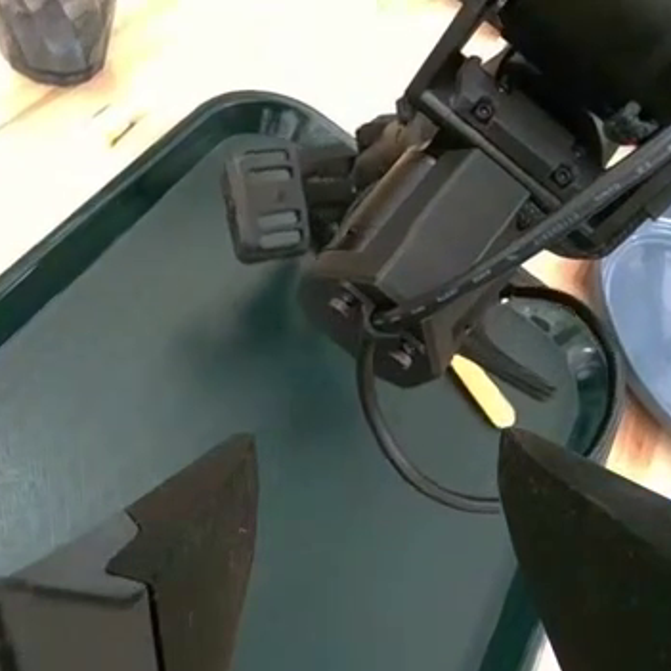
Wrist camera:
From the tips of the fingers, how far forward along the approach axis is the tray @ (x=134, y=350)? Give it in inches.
It's 9.2 in.
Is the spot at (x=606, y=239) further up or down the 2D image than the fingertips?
In the 2D image, the spot at (x=606, y=239) appears further up.
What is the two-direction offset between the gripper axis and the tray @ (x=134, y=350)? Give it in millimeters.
The sideways and vertical offset from the gripper's axis to the tray @ (x=134, y=350) is 117 mm left and 64 mm down.
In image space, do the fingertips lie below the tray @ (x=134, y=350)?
Yes.
